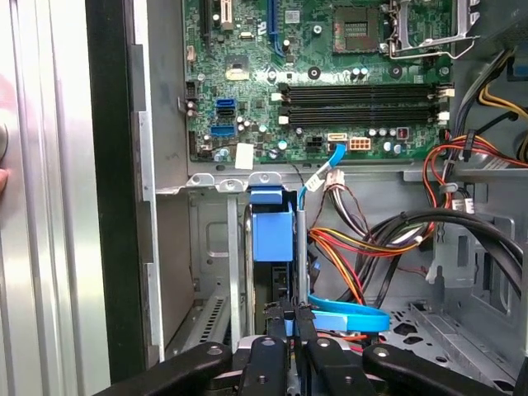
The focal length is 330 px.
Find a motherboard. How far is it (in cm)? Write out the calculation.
Location: (294, 78)
Edge pixels: (186, 81), (450, 81)
Apparent span = 450 − 186 = 264 px
True span ≈ 24.3 cm
Distance from the camera = focal length × true span / apparent span = 330 × 24.3 / 264 = 30.4 cm
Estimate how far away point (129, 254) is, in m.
0.161
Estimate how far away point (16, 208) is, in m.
0.342
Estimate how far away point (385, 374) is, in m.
0.101
